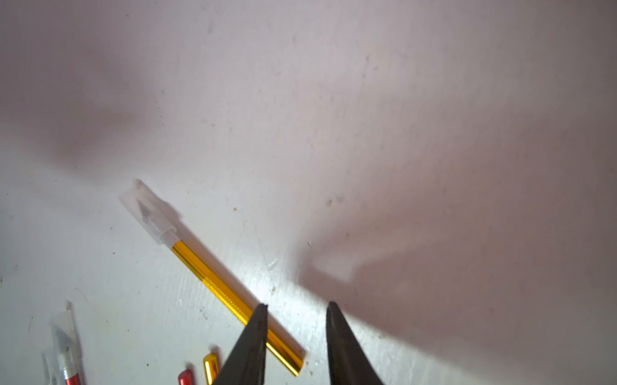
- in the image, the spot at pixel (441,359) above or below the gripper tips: Below.
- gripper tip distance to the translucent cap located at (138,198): 0.129 m.
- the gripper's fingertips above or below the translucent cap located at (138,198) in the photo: Below.
